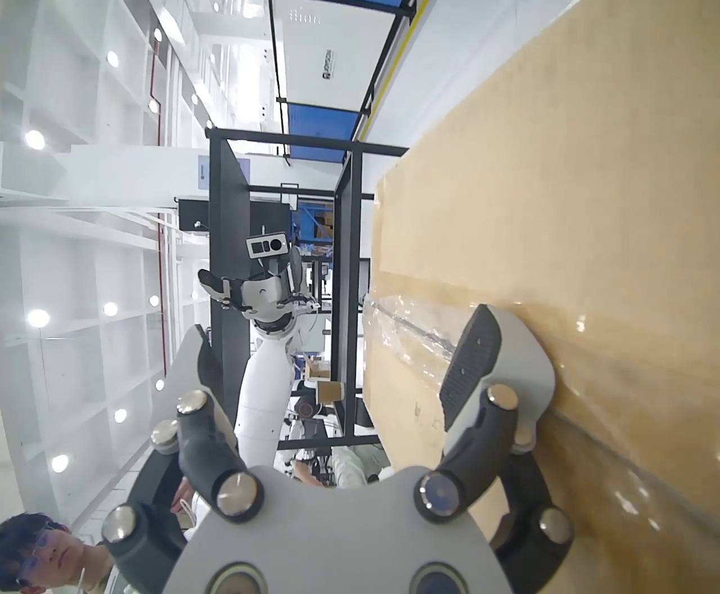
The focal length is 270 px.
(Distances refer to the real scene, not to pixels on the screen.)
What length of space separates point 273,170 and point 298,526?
3895 millimetres

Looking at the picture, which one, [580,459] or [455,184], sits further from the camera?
[455,184]

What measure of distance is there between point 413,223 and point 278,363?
36.0 centimetres

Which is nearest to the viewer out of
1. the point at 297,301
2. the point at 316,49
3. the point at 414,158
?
the point at 414,158

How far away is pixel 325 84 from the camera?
2536mm

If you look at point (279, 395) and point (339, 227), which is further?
point (339, 227)

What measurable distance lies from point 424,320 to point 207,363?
12.0 cm

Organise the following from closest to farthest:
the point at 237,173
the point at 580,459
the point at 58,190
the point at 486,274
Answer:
the point at 580,459 < the point at 486,274 < the point at 237,173 < the point at 58,190

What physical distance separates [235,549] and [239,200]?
86.6 centimetres

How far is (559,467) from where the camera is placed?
8.5 centimetres

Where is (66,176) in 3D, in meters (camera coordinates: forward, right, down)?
(2.737, -3.157, -1.439)

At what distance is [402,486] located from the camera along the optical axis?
0.06 m

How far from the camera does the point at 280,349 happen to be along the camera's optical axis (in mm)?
463

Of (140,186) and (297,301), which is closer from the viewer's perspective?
(297,301)

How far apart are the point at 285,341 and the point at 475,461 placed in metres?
0.42

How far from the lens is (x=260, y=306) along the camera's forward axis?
14.72 inches

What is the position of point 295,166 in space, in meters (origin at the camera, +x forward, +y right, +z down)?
(3.478, -0.743, -1.799)

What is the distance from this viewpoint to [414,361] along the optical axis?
18.1 cm

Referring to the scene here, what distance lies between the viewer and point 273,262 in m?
0.44

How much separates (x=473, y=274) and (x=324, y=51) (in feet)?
9.98

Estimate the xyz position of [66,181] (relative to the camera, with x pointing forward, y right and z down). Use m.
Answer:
(2.739, -3.158, -1.380)

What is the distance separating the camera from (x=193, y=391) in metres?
0.08

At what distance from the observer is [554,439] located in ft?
0.28
